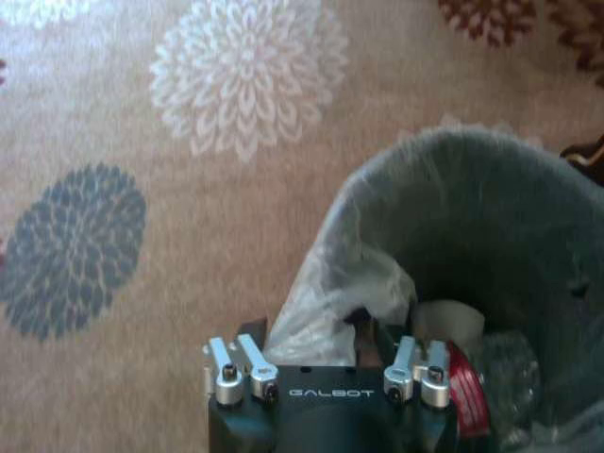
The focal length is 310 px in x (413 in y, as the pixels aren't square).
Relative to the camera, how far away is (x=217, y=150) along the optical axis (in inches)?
23.80

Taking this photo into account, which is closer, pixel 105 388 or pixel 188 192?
pixel 105 388

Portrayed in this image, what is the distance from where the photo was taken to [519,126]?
1.846ft

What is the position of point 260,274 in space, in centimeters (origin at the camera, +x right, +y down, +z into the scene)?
(-7.6, 5.8, 51.9)

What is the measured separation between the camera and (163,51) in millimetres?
705

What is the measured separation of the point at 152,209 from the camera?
0.569 meters

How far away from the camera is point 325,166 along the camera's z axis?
1.926 ft

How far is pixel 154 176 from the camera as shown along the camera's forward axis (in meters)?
0.594

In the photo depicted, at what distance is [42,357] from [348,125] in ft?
2.016

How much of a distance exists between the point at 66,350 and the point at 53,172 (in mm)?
279

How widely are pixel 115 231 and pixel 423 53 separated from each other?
26.48 inches

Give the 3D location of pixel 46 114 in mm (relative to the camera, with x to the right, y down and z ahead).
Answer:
(-553, -181, 656)

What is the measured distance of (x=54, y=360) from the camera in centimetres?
49.8

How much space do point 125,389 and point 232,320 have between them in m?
0.182

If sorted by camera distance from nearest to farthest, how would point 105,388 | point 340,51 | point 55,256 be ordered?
point 105,388, point 55,256, point 340,51

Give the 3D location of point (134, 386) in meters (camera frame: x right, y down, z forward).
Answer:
(-0.267, 0.187, 0.478)

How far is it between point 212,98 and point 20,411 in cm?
52.0

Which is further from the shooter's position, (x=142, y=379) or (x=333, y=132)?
(x=333, y=132)

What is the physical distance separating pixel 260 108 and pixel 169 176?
0.687 ft

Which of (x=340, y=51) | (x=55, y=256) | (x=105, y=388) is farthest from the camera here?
(x=340, y=51)

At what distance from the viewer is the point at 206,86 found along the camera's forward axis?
2.172 ft

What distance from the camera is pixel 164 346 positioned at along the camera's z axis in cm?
49.2

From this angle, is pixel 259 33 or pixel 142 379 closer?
pixel 142 379
